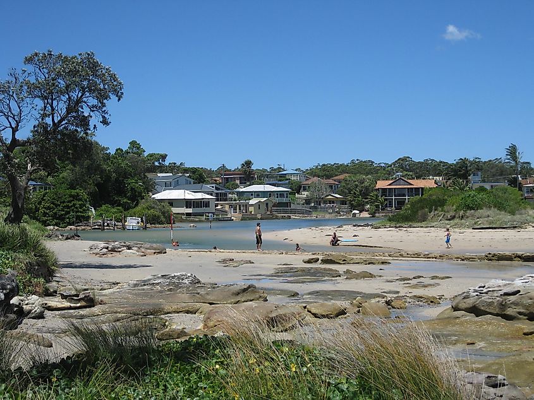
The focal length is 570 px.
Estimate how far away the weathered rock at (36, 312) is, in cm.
1114.1
